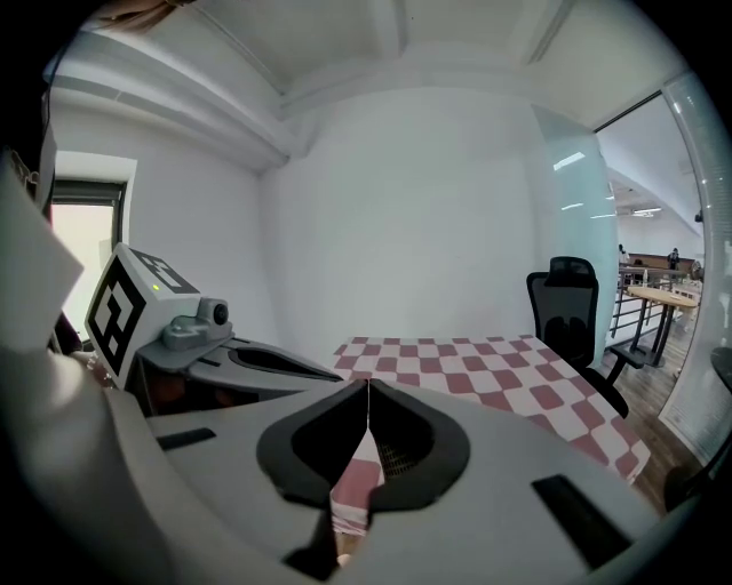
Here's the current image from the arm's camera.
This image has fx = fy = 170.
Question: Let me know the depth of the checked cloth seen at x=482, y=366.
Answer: ~17.4 inches

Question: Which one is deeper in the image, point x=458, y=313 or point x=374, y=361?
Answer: point x=458, y=313

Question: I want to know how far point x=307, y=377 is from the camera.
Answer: ~4.3 inches

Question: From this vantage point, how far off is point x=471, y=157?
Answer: ~36.0 inches

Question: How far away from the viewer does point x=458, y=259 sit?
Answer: ~42.7 inches

